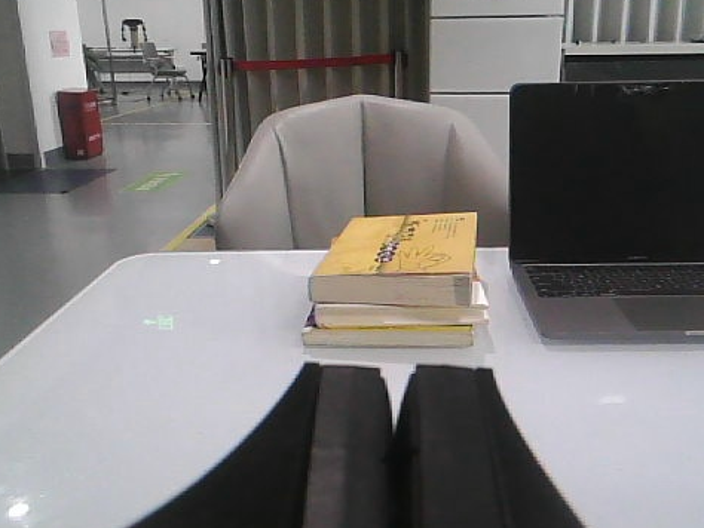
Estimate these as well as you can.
What is the depth value of the point at (670, 356) (centimetres)? Roughly is fine.
=> 61
Of the point at (471, 5) and the point at (370, 463), which sits deeper in the scene?
=> point at (471, 5)
Estimate the camera's range to the point at (315, 346). Answer in centimetres. Roughly is fine.
=> 66
So how far away from us is the point at (441, 154) in this picture (centimetres)? Roughly is fine.
=> 119
Is the point at (342, 275) farther from the camera than the point at (357, 172), or is it the other way around?
=> point at (357, 172)
Using depth, how far is the point at (370, 463) from the point at (471, 5) (centimetres)? Roughly is fine.
=> 326
